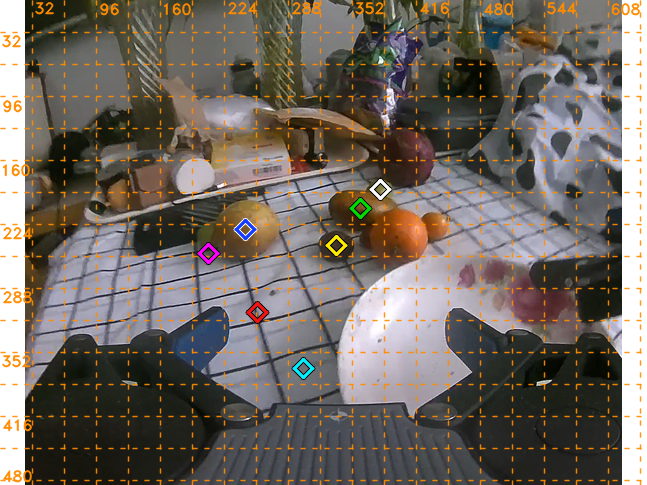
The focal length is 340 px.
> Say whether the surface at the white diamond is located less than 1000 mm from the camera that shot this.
yes
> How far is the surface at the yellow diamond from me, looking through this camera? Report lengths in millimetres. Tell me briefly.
I'd say 317 mm.
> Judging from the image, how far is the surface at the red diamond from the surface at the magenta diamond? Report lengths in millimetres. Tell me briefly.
Close to 105 mm.
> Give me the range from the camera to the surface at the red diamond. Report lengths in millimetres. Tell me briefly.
Looks like 271 mm.
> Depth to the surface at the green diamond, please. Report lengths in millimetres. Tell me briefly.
About 344 mm.
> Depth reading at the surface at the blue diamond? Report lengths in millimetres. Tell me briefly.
About 304 mm from the camera.
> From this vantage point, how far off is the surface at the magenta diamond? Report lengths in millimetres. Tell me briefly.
The surface at the magenta diamond sits about 339 mm away.
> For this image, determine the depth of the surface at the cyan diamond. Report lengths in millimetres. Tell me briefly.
The camera is 225 mm from the surface at the cyan diamond.
